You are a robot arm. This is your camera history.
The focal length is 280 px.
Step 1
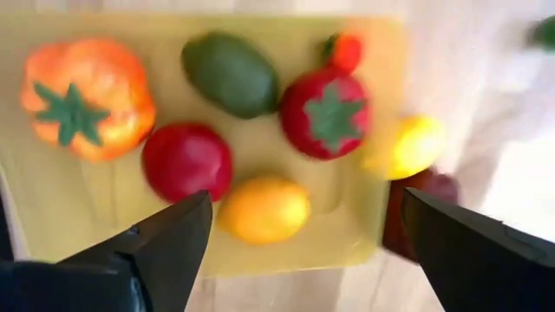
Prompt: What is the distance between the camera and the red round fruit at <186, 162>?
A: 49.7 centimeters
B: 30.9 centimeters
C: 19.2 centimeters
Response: C

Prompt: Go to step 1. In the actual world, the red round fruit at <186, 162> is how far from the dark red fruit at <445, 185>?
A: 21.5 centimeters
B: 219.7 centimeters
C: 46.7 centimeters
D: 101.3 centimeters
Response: A

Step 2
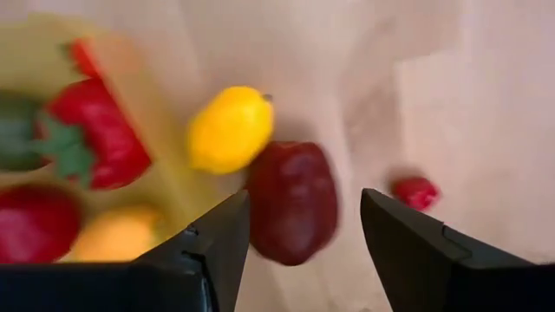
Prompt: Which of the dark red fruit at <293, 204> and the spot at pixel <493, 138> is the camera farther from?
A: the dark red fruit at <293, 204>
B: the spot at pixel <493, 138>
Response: B

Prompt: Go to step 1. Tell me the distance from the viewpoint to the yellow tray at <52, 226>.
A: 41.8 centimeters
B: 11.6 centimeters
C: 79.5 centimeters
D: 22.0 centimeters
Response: D

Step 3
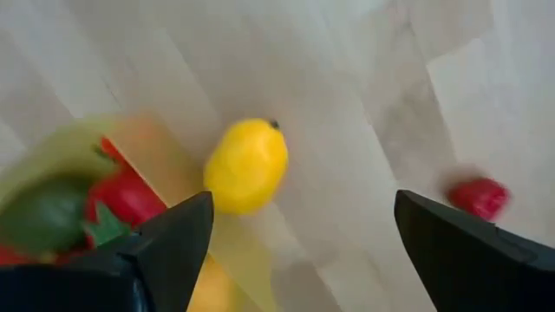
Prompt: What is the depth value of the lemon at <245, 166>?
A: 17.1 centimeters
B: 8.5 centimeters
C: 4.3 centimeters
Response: A

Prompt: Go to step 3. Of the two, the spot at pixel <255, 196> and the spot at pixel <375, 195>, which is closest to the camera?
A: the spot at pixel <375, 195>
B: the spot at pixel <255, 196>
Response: B

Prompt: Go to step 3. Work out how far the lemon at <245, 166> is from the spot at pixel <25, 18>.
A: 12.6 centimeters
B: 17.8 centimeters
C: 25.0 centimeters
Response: B

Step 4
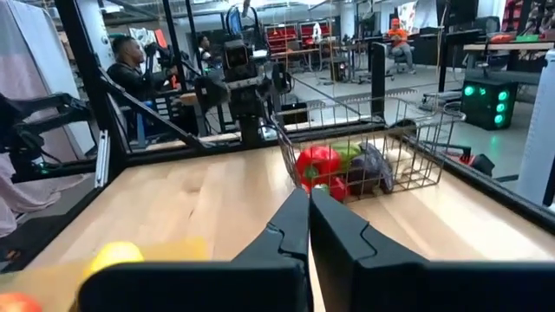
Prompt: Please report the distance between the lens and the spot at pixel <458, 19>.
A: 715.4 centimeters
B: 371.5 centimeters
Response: B

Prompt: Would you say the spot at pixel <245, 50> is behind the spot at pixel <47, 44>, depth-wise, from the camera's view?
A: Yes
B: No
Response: B

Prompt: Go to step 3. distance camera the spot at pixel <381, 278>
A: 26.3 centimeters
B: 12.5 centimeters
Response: A

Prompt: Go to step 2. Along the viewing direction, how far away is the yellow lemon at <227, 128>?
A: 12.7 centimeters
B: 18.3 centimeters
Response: B

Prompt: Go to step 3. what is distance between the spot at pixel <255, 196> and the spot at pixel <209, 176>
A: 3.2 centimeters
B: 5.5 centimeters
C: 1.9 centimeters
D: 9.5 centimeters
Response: A

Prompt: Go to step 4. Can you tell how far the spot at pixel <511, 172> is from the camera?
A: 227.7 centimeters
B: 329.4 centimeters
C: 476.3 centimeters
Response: A

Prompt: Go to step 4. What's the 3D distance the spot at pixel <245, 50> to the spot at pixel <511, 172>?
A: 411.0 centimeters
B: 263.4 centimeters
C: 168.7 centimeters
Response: B

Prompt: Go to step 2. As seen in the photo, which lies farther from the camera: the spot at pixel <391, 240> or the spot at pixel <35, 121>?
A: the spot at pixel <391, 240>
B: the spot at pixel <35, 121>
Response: B

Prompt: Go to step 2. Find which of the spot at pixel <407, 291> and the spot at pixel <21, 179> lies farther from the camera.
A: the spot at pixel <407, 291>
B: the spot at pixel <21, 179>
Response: B

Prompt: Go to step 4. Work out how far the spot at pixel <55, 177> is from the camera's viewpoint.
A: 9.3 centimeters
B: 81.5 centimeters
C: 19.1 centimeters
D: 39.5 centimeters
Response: B

